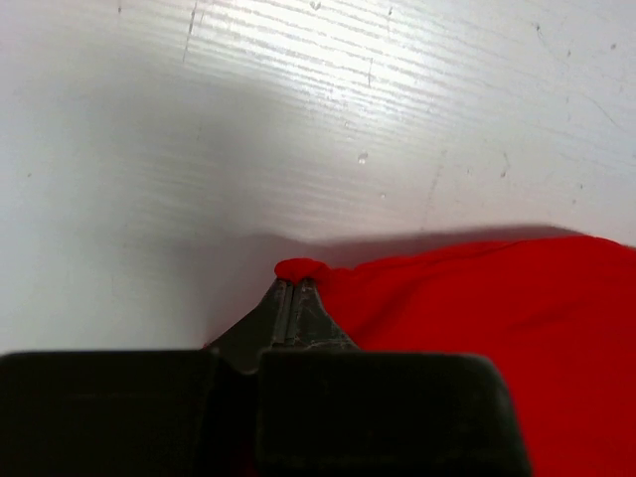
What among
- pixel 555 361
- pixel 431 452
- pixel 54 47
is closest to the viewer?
pixel 431 452

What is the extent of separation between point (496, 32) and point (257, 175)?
11.3cm

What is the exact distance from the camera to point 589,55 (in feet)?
0.54

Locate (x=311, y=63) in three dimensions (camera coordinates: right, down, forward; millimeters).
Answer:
(0, -70, 152)

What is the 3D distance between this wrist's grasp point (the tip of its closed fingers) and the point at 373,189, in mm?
58

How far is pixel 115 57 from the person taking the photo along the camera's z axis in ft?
0.47

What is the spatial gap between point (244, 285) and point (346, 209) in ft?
0.19

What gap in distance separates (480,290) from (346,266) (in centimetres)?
7.1

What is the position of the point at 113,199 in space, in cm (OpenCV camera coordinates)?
(-8.2, -1.8, 16.1)

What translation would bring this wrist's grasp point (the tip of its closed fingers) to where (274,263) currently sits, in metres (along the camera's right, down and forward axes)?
(-0.011, -0.007, 0.032)

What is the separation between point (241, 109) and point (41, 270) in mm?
112

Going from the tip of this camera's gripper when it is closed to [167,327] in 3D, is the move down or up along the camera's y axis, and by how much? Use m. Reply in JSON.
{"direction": "down", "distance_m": 0.024}

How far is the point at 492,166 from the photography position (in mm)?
178

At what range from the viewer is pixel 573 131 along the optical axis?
17.6cm

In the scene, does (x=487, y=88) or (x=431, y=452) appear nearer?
(x=431, y=452)

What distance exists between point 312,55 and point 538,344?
7.61 inches

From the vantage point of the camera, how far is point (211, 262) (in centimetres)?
17.7

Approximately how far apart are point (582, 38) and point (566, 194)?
0.07 m

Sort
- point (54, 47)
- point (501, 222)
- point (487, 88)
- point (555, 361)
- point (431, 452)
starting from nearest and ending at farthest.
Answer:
point (431, 452)
point (54, 47)
point (487, 88)
point (501, 222)
point (555, 361)

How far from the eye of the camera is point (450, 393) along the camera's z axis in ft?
0.11

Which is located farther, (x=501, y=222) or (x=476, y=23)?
(x=501, y=222)

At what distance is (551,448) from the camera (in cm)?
24.5

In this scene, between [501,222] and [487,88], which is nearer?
[487,88]

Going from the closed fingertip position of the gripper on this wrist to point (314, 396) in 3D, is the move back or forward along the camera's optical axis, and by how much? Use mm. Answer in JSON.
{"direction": "back", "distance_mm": 117}

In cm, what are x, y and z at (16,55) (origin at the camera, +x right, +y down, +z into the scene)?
(-10.5, -6.7, 13.8)

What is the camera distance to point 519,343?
8.46 inches

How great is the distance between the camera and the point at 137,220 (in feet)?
0.54
